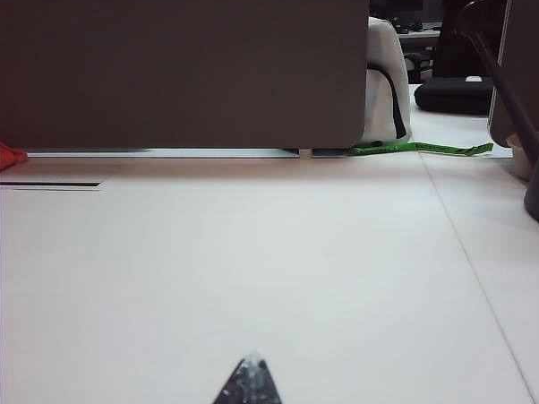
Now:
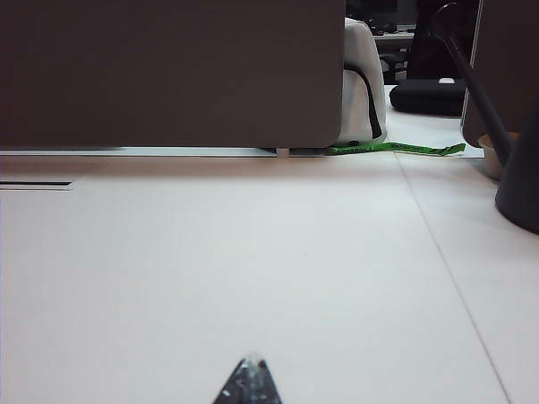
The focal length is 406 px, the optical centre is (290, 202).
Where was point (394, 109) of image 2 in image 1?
[419, 109]
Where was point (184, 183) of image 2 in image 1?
[208, 183]
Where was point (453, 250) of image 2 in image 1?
[479, 252]
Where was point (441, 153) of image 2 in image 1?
[468, 153]
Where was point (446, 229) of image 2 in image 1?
[472, 231]
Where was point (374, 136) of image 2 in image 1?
[398, 136]
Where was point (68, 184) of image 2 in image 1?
[96, 184]
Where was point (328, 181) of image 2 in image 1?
[350, 182]
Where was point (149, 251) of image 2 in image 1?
[173, 250]
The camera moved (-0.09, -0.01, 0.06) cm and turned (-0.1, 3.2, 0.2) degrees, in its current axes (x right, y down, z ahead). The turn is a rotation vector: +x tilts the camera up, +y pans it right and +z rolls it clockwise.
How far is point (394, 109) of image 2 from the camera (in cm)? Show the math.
Match in image 1: (419, 109)
Lens distortion: small
Corrected for the turn = (419, 109) rotated by (0.1, -3.2, -0.2) degrees = (394, 109)
Shift in x = 394 - 394 = 0 px, too small to triangulate
Estimated depth ≈ 103.5 cm
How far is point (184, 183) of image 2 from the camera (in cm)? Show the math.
Match in image 1: (208, 183)
Lens distortion: small
Corrected for the turn = (208, 183) rotated by (0.1, -3.2, -0.2) degrees = (184, 182)
Shift in y = 182 - 183 = -1 px, too small to triangulate
Estimated depth ≈ 63.2 cm
